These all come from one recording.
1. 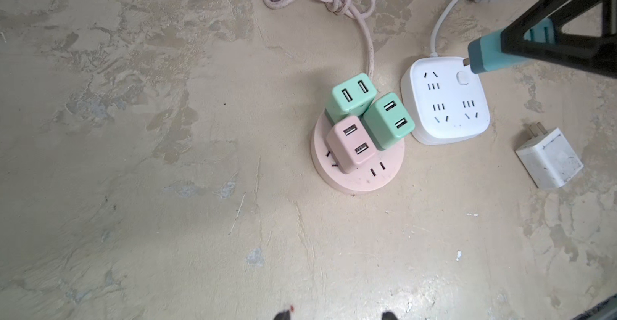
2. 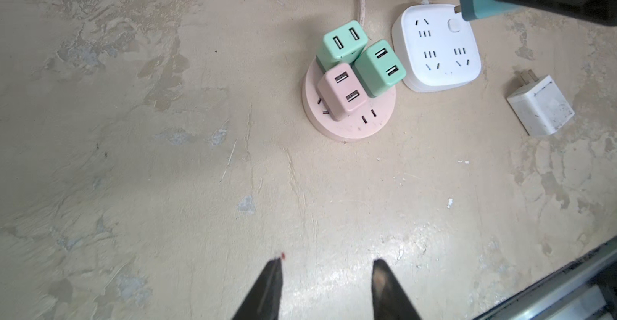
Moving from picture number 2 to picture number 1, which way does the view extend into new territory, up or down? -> up
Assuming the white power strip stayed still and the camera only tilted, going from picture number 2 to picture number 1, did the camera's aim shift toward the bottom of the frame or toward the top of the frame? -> toward the top of the frame
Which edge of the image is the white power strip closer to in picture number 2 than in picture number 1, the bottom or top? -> top
